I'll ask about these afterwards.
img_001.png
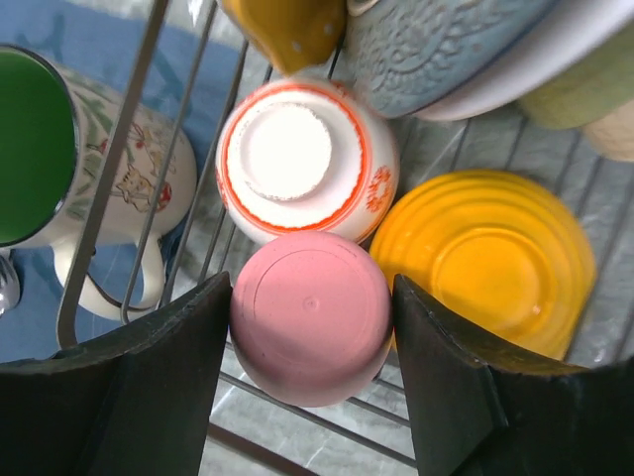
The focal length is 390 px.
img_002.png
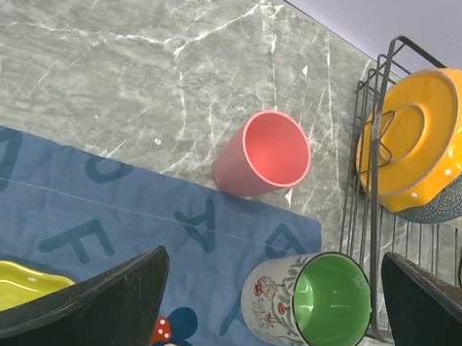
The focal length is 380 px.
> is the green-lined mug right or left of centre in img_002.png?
right
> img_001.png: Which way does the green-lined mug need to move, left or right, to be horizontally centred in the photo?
right
